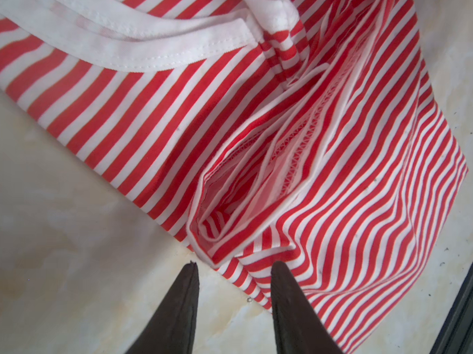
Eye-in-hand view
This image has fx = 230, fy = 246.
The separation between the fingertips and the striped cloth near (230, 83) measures 91 mm.
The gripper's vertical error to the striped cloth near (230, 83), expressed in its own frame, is 64 mm up.
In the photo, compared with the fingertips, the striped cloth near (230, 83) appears higher.
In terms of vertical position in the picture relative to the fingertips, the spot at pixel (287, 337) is further down.
